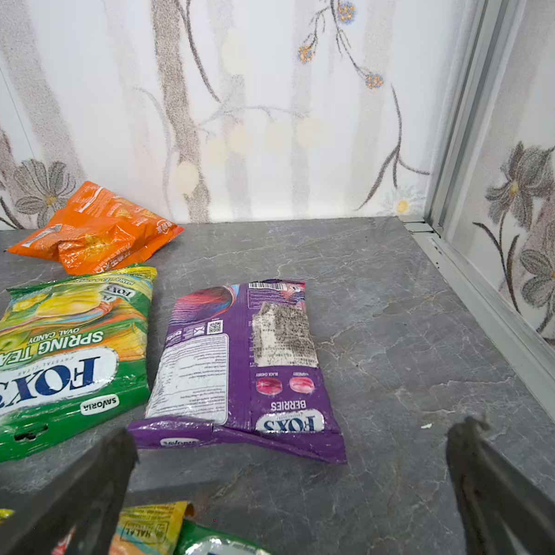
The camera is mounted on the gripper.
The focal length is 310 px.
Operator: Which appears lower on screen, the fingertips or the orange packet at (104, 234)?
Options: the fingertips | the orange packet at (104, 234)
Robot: the fingertips
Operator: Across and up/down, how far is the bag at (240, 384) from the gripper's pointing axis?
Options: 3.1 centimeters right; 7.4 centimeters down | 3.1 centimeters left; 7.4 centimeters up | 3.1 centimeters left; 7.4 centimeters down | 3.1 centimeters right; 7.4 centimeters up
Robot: 3.1 centimeters left; 7.4 centimeters down
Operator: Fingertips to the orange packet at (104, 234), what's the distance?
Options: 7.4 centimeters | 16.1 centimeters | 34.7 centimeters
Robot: 34.7 centimeters
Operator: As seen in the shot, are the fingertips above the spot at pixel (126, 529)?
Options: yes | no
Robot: yes
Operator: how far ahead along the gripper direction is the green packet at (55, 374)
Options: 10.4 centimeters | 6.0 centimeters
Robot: 10.4 centimeters
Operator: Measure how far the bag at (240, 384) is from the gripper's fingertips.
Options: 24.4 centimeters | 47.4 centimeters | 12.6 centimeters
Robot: 12.6 centimeters
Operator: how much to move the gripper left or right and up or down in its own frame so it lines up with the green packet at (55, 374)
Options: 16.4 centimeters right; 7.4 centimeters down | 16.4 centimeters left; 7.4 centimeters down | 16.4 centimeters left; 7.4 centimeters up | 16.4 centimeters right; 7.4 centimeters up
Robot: 16.4 centimeters left; 7.4 centimeters down
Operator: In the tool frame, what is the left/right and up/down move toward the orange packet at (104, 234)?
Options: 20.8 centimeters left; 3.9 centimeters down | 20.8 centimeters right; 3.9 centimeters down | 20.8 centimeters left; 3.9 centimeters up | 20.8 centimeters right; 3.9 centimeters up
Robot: 20.8 centimeters left; 3.9 centimeters down
